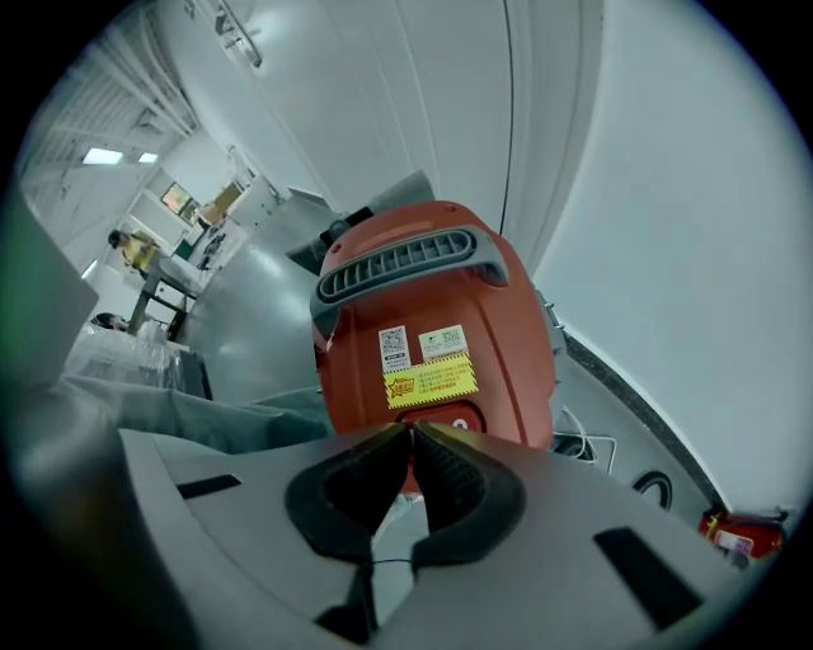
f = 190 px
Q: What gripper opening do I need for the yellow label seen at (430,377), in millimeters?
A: 24 millimeters
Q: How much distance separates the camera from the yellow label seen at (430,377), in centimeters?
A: 12.4 centimeters
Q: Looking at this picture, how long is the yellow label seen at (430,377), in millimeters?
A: 60 millimeters
